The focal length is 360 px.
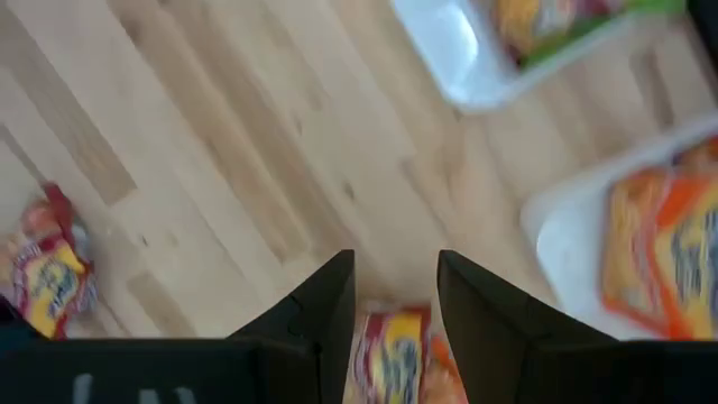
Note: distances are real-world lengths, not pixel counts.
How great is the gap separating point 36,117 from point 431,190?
41.2 centimetres

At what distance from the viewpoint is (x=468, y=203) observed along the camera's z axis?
0.332 meters

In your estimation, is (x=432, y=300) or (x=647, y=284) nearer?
(x=647, y=284)

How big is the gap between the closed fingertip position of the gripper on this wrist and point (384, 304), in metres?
0.259

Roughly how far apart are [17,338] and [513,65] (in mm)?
613

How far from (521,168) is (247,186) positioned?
258mm

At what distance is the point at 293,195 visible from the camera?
35.5 centimetres

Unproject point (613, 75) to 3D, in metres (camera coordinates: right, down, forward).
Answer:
(0.204, -0.104, 0.290)

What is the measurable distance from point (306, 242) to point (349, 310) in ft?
0.913

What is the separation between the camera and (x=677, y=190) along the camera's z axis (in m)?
0.241

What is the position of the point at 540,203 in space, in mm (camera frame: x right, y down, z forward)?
(159, -1, 321)

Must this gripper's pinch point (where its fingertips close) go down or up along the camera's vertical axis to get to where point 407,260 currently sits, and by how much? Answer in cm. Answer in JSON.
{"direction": "down", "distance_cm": 3.7}

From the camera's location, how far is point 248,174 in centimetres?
35.6

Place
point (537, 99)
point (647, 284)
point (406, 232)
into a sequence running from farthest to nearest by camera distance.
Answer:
point (406, 232), point (537, 99), point (647, 284)

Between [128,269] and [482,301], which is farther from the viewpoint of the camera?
[128,269]

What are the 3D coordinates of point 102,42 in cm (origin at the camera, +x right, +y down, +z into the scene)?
(-25.0, -15.6, 34.4)

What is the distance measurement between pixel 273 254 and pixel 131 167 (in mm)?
172

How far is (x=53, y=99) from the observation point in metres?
0.365

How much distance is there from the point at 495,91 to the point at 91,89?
38.7 centimetres

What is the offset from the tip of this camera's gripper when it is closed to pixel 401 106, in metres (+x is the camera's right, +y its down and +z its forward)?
(0.024, -0.106, 0.212)

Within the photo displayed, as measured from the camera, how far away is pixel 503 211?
0.329m

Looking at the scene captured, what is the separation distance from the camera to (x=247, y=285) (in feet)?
1.261

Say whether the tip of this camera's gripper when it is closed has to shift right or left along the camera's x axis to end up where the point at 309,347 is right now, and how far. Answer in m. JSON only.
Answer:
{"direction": "left", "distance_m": 0.019}

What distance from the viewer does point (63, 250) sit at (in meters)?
0.360

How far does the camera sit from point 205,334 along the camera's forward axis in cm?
40.5

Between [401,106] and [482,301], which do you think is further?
[401,106]

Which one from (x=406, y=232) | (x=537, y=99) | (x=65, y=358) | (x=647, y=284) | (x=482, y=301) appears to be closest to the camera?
(x=65, y=358)
